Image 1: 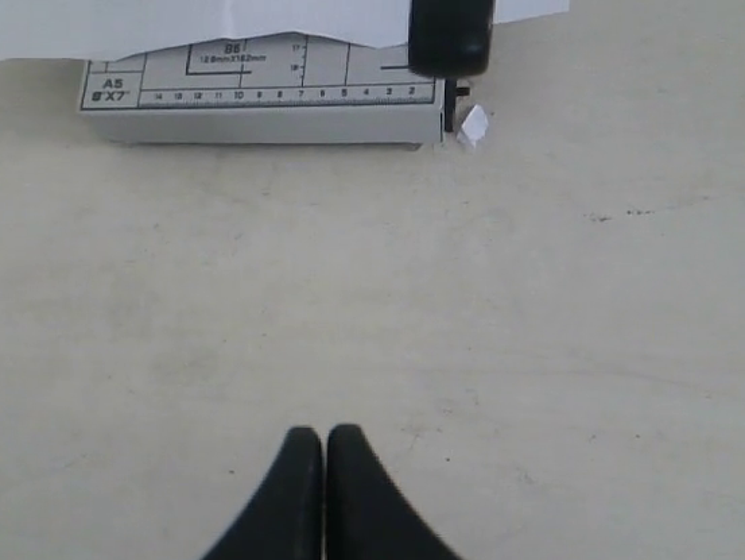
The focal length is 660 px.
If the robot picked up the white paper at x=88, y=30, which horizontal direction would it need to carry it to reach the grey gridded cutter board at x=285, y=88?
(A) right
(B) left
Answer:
A
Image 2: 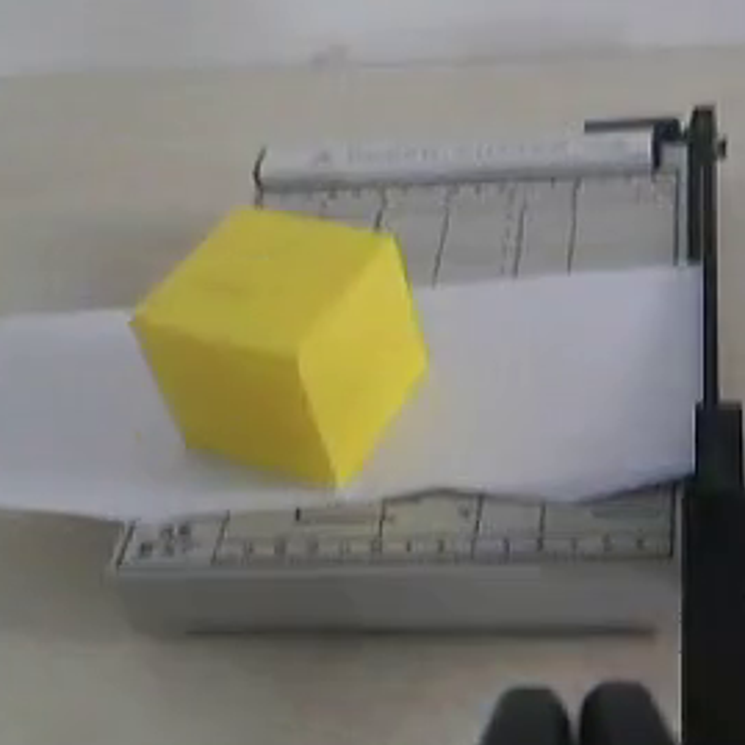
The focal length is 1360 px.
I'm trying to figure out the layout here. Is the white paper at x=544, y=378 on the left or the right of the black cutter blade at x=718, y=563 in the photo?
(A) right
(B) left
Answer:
B
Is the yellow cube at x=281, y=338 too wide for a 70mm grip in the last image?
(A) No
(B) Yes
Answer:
B
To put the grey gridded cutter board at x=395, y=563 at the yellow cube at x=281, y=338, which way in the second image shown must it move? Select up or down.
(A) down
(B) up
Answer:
B
